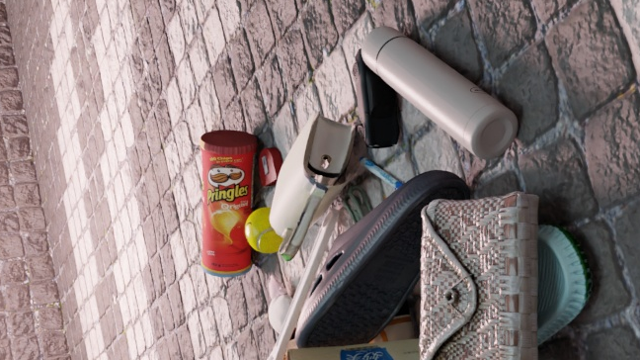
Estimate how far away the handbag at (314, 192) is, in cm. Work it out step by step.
Edge pixels: (350, 124), (283, 259)
Actual size across the line of sight: about 18.2 cm
Apparent size = sqrt((350 - 283)^2 + (259 - 124)^2) = 151 px
Focal length: about 910 px
Depth = focal length * actual size / apparent size = 910 * 18.2 / 151 = 109.7 cm
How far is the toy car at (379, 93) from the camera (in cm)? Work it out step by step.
Edge pixels: (359, 49), (371, 148)
Actual size across the line of sight: about 11.0 cm
Apparent size = sqrt((371 - 359)^2 + (148 - 49)^2) = 100 px
Depth = focal length * actual size / apparent size = 910 * 11.0 / 100 = 100.1 cm
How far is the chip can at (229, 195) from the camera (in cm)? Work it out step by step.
Edge pixels: (229, 130), (229, 277)
Actual size across the line of sight: about 22.6 cm
Apparent size = 277 - 130 = 147 px
Depth = focal length * actual size / apparent size = 910 * 22.6 / 147 = 139.9 cm
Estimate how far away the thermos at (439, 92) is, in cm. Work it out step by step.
Edge pixels: (365, 35), (511, 145)
Actual size across the line of sight: about 18.3 cm
Apparent size = sqrt((511 - 365)^2 + (145 - 35)^2) = 183 px
Depth = focal length * actual size / apparent size = 910 * 18.3 / 183 = 91.0 cm
